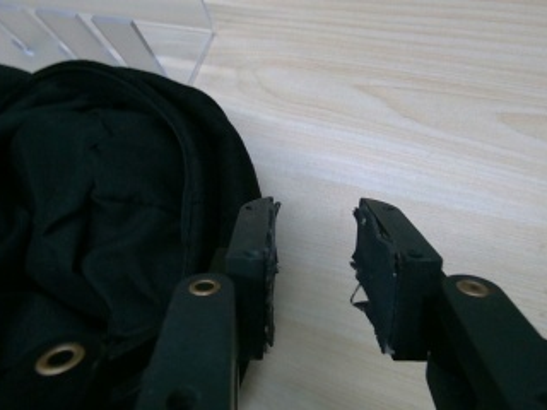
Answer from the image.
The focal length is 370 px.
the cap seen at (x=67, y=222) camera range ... 0.163m.
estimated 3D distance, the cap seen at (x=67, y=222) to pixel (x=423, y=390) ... 0.179m.
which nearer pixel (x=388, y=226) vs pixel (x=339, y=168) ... Pixel (x=388, y=226).
